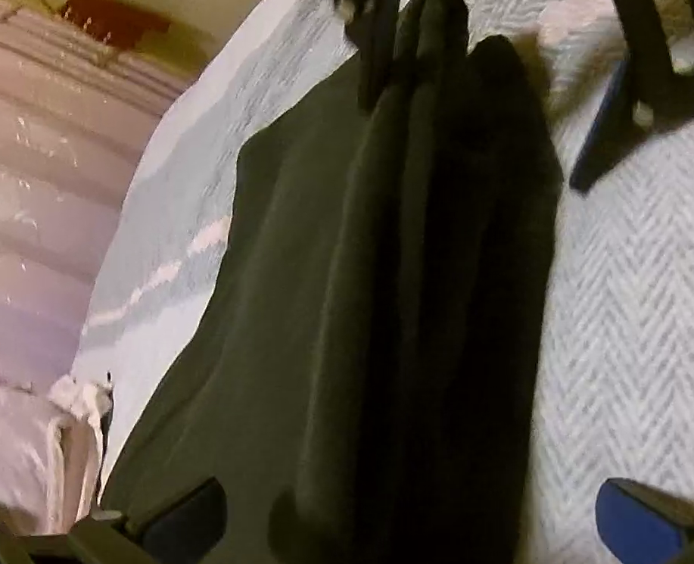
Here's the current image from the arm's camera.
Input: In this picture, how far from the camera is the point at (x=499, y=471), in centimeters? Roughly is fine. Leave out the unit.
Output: 17
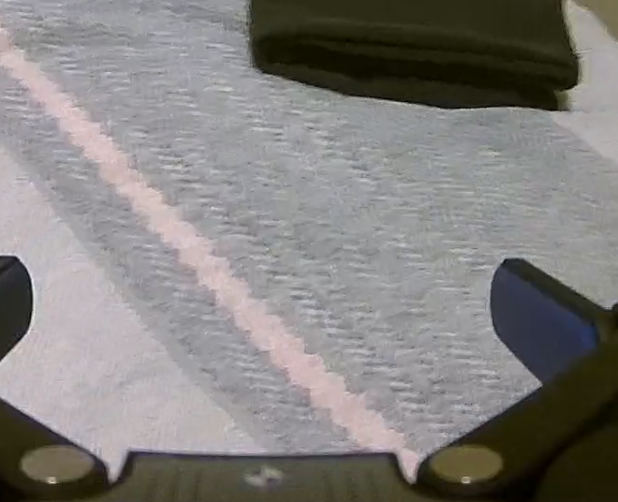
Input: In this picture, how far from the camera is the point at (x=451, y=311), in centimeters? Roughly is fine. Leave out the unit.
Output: 49
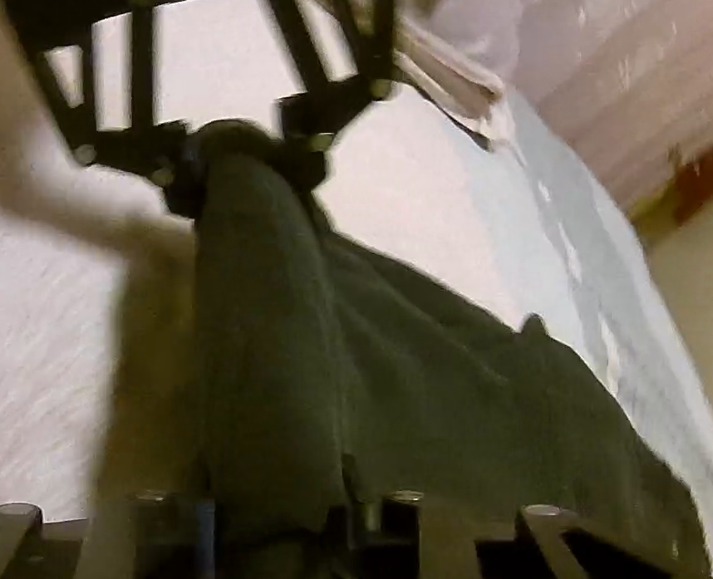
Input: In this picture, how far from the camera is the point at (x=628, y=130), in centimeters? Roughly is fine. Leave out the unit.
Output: 211
